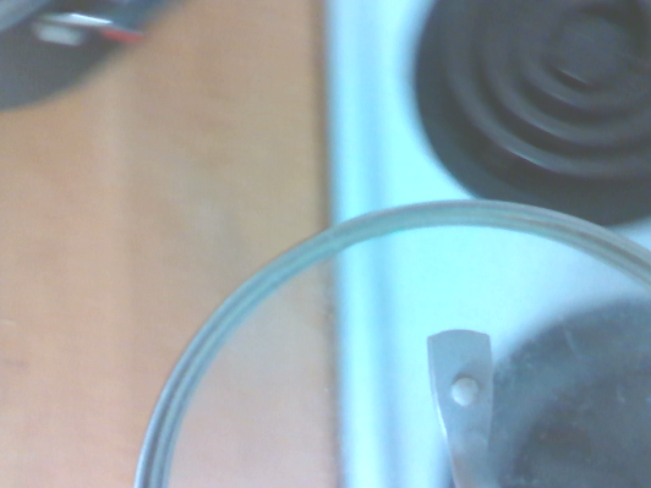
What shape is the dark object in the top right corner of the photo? Round, with concentric rings
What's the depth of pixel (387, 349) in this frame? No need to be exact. 357 mm
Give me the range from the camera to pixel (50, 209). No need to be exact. 374 mm
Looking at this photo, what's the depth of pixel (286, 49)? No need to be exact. 376 mm
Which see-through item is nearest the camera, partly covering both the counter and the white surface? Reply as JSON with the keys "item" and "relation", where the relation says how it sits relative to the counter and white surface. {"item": "glass lid", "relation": "over"}
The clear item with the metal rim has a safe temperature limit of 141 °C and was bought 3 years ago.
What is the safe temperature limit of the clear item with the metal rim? Its safe temperature limit is 141 °C.
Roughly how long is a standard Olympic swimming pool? A standard Olympic swimming pool is 50 metres long.
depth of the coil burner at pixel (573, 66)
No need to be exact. 360 mm
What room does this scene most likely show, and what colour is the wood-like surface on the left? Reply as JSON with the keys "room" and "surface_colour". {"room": "kitchen", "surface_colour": "light brown"}
